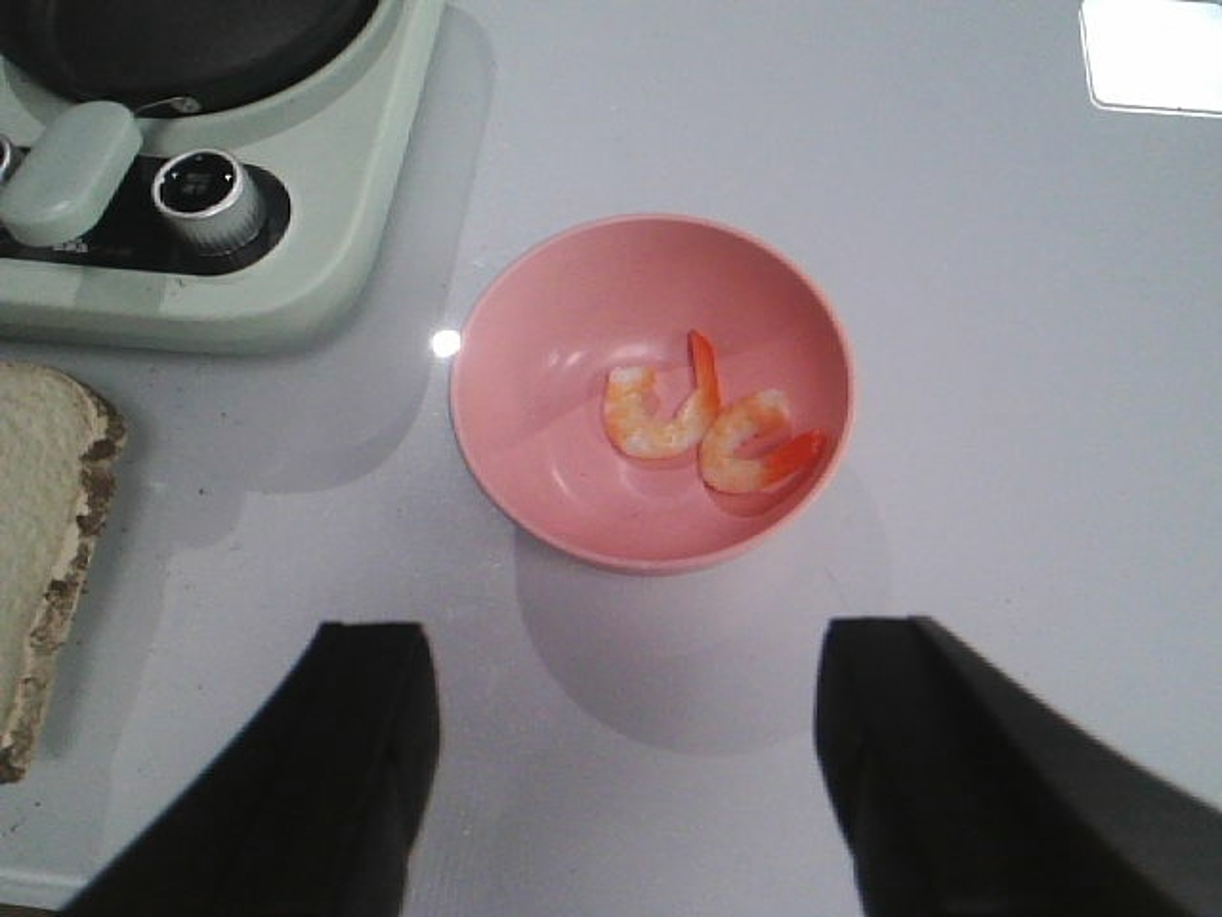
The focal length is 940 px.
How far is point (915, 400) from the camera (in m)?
0.37
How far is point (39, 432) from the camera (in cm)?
33.4
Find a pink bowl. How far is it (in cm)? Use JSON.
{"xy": [613, 295], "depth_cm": 35.5}
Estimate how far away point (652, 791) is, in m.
0.31
